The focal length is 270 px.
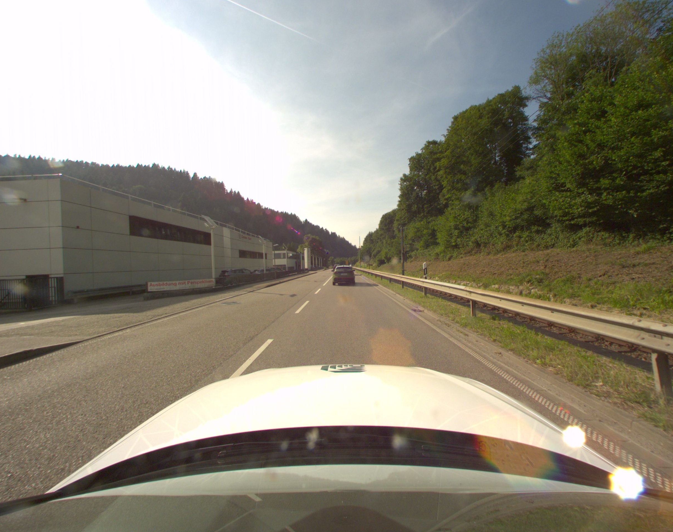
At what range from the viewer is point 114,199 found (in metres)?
19.0

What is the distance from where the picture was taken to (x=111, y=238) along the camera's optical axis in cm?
1855

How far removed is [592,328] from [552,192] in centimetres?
1819

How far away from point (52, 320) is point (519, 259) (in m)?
24.1

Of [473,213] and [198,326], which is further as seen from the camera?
[473,213]

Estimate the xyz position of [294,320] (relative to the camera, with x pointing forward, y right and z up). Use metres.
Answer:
(7.46, -1.15, -1.48)

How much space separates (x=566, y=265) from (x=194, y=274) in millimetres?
30377

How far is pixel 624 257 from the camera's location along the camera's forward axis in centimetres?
1198

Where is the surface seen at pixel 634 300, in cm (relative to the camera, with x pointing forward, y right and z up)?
(957, 1071, -121)

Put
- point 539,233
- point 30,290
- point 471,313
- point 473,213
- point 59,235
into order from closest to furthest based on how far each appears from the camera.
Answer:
point 471,313 → point 30,290 → point 59,235 → point 539,233 → point 473,213

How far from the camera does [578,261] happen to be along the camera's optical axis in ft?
45.5

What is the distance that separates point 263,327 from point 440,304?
5434mm

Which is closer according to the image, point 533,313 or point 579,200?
point 533,313

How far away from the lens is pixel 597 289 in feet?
37.1

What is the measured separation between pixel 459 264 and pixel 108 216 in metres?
30.0

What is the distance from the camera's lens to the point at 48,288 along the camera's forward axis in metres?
15.1

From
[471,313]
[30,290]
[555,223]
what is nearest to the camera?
[471,313]

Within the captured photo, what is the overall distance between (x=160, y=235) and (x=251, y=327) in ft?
72.3

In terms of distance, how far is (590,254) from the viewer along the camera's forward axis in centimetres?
1373

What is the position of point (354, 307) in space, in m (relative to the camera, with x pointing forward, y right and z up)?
(9.58, 0.65, -1.45)

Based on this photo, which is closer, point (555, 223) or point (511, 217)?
point (555, 223)

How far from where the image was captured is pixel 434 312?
304 inches

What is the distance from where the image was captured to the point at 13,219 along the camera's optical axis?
15376mm
